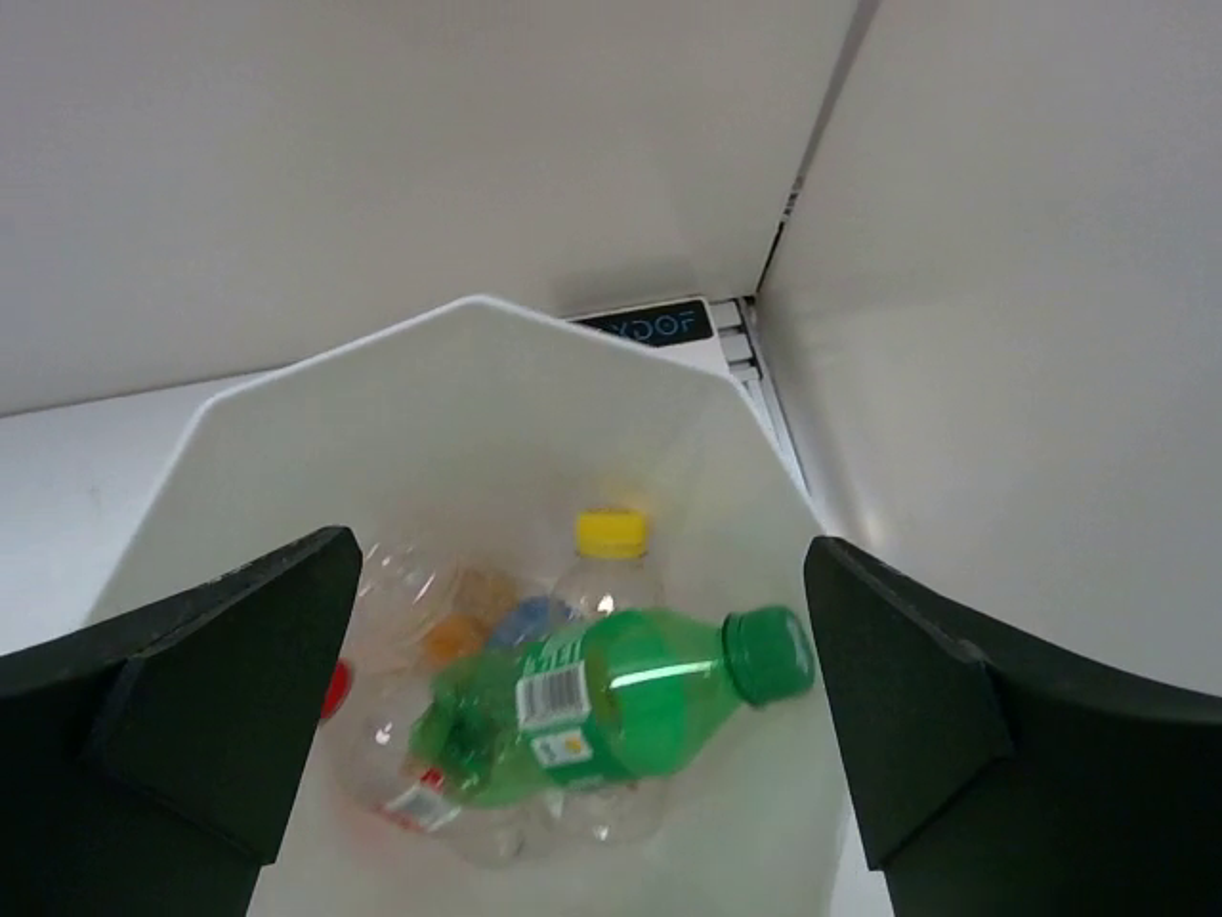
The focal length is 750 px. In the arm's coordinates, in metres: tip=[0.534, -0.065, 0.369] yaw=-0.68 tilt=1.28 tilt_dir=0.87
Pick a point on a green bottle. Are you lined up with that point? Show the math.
Green bottle: pixel (617, 698)
Where the gripper would land if lowered straight down: (577, 651)
Error right in the picture ≈ 0.014 m
Error up in the picture ≈ -0.016 m
Picture right, in the arm's axes = (cos(yaw), sin(yaw)) = (cos(-0.68), sin(-0.68)) = (0.778, -0.629)
Picture up, in the arm's axes = (-sin(yaw), cos(yaw)) = (0.629, 0.778)
Move = error right * picture right + error up * picture up = 0.014 * (0.778, -0.629) + (-0.016) * (0.629, 0.778) = (0.001, -0.021) m
Target = tip + move = (0.534, -0.065) + (0.001, -0.021) = (0.535, -0.086) m
Length of the move = sqrt(0.001^2 + (-0.021)^2) = 0.021 m
Lined up (within 0.02 m)? 0.021 >= 0.02, so no
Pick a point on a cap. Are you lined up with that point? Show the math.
Cap: pixel (770, 654)
Where the gripper would land if lowered straight down: (577, 651)
Error right in the picture ≈ 0.063 m
Error up in the picture ≈ -0.003 m
Picture right, in the arm's axes = (cos(yaw), sin(yaw)) = (cos(-0.68), sin(-0.68)) = (0.778, -0.629)
Picture up, in the arm's axes = (-sin(yaw), cos(yaw)) = (0.629, 0.778)
Move = error right * picture right + error up * picture up = 0.063 * (0.778, -0.629) + (-0.003) * (0.629, 0.778) = (0.047, -0.042) m
Target = tip + move = (0.534, -0.065) + (0.047, -0.042) = (0.581, -0.107) m
Length of the move = sqrt(0.047^2 + (-0.042)^2) = 0.063 m
Lined up (within 0.02 m)? 0.063 >= 0.02, so no
